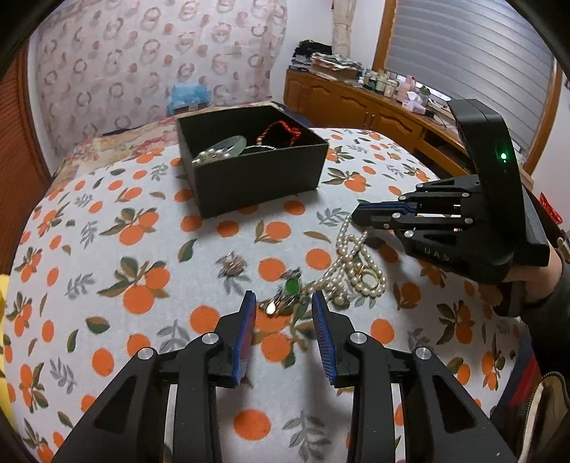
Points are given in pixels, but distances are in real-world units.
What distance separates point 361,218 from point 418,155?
129.3 centimetres

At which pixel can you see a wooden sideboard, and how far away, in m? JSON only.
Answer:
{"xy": [374, 107], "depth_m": 1.182}

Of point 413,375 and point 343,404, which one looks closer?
point 413,375

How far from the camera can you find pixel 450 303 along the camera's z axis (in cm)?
16.3

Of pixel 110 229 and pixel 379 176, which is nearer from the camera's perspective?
pixel 110 229

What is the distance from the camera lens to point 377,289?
0.163m

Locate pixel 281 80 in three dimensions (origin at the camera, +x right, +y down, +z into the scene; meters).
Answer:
(-0.031, -1.660, 1.808)

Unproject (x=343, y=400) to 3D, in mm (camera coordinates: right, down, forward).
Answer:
(37, 99, 108)

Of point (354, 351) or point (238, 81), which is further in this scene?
point (238, 81)

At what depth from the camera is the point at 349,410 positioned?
0.103m

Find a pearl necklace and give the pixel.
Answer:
[351,264]

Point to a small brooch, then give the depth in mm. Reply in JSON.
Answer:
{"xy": [233, 264], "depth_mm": 164}

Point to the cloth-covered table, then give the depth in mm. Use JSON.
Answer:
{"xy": [107, 249], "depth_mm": 151}

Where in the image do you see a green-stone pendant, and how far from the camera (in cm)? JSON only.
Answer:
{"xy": [290, 289], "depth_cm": 15.7}

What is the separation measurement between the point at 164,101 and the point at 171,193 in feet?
6.381

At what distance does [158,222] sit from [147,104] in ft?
6.492

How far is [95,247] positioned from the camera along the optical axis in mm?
150

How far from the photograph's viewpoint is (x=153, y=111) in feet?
4.689

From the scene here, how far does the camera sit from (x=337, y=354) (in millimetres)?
69

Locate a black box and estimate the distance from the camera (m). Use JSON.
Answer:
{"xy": [249, 178], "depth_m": 0.179}

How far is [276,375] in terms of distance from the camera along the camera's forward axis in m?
0.116

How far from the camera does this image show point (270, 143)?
0.918ft

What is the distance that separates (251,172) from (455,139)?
4.448 ft
